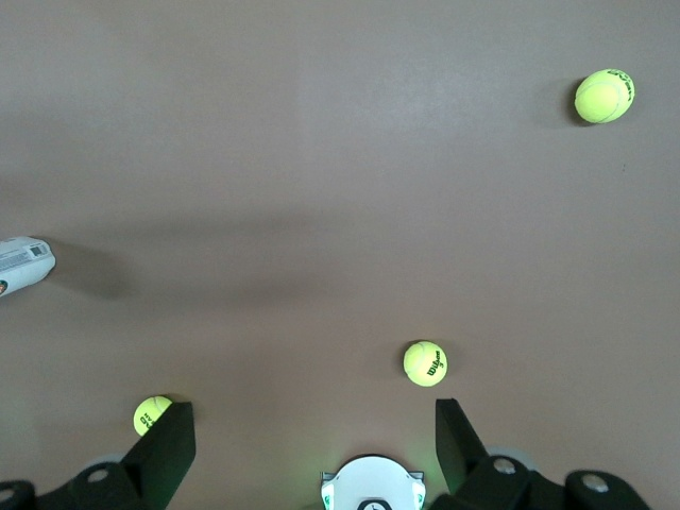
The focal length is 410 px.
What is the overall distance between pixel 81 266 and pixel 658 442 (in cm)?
103.1

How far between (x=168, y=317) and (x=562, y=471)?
2.466ft

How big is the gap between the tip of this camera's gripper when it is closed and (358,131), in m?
0.50

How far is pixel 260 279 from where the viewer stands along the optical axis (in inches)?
26.05

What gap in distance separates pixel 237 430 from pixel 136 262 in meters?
0.34

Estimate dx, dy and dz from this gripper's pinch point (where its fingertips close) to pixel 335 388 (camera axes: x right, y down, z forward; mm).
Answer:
(-2, 168, 546)

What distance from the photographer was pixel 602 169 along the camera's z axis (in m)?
0.60

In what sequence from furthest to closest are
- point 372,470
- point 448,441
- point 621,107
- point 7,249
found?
1. point 372,470
2. point 7,249
3. point 621,107
4. point 448,441

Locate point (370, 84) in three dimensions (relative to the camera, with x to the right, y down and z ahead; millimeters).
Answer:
(39, -243, 579)

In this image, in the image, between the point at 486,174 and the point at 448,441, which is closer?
the point at 448,441

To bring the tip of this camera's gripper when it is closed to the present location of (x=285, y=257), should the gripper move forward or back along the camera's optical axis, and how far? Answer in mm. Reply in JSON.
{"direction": "forward", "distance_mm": 487}

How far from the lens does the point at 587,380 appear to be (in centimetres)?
69.2

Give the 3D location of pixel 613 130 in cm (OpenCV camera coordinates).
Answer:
(39.0, -18.2, 58.6)

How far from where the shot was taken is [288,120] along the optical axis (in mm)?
596

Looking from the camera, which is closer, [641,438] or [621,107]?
[621,107]

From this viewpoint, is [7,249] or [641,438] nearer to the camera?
[7,249]

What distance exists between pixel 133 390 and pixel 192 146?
44.3cm

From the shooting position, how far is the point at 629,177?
603 mm

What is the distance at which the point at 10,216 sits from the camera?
644 millimetres

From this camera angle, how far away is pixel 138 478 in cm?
11.3

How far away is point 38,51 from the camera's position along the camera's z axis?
1.900ft

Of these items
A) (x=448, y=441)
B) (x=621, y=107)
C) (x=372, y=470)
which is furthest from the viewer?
(x=372, y=470)

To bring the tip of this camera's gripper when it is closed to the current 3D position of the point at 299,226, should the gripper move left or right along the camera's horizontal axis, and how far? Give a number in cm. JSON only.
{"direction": "left", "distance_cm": 5.6}

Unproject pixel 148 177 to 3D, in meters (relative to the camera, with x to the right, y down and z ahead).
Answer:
(-0.296, -0.120, 0.623)

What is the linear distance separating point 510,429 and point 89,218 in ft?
2.59

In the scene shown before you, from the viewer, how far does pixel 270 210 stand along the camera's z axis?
0.63 metres

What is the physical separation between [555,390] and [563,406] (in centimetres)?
3.6
